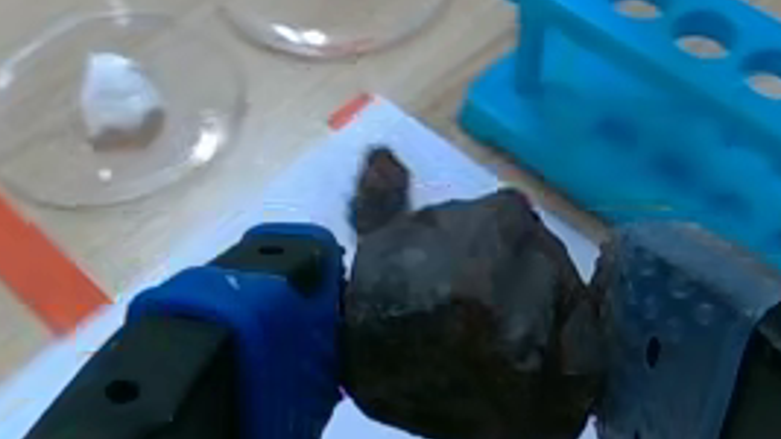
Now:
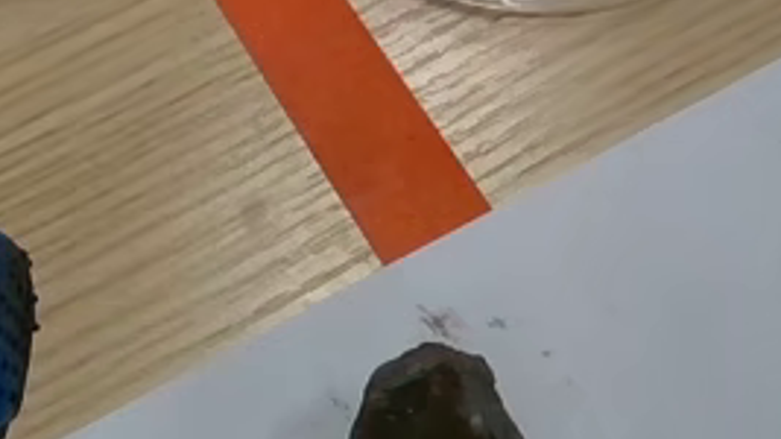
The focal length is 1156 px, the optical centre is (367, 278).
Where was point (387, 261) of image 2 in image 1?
[63, 336]
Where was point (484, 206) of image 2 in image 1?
[110, 300]
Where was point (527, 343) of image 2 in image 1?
hidden
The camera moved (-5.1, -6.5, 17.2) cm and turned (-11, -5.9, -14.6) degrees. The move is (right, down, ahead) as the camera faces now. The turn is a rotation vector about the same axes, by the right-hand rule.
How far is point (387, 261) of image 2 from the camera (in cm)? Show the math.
In image 1: (63, 336)
Lens distortion: small
Without the rotation = (63, 336) rotated by (11, 5.9, 14.6) degrees = (206, 53)
Disparity in y = 53 − 261 = -208 px
Pixels from centre = 53 − 278 = -225 px
Depth = (focal length × move down − pixels from centre × move ahead) / disparity = (1156 × (-6.5) − (-225) × 17.2) / (-208) = (-7514 − (-3870)) / (-208) = -3644 / (-208) = 17.5 cm
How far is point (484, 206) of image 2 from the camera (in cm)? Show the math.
In image 1: (110, 300)
Lens distortion: small
Without the rotation = (110, 300) rotated by (11, 5.9, 14.6) degrees = (259, 29)
Disparity in x = 259 − 484 = -225 px
Pixels from centre = 259 − 367 = -108 px
Depth = (focal length × move right − pixels from centre × move ahead) / disparity = (1156 × (-5.1) − (-108) × 17.2) / (-225) = (-5895.6 − (-1857.6)) / (-225) = -4038 / (-225) = 17.9 cm
